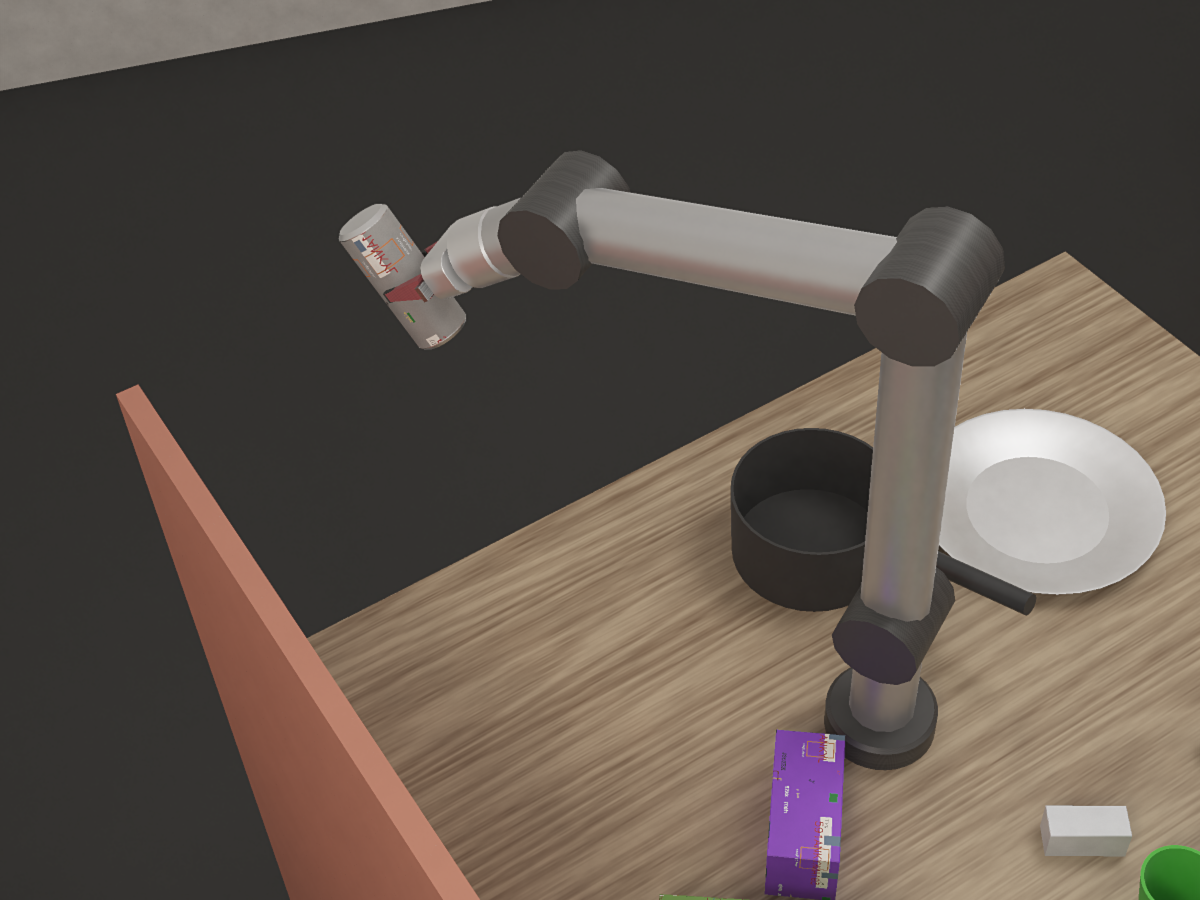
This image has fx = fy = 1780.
<question>the depth at the block at (1085, 831)?</question>
<answer>1.59 meters</answer>
<question>Identify whichever of the spot at pixel (953, 525) and the spot at pixel (149, 440) lies farther from the camera.</question>
<answer>the spot at pixel (953, 525)</answer>
<question>Checking: how far is the plate at (1049, 502) from my camera right now?</question>
<answer>1.89 meters</answer>
<question>the pot at (819, 514) vs the box at (805, 815), which is further away</question>
<answer>the pot</answer>
<question>Tell me the distance between the box at (805, 815) and the plate at (1049, 502).</question>
<answer>0.51 meters</answer>
<question>Estimate depth: the spot at pixel (983, 282).</question>
<answer>1.27 meters</answer>
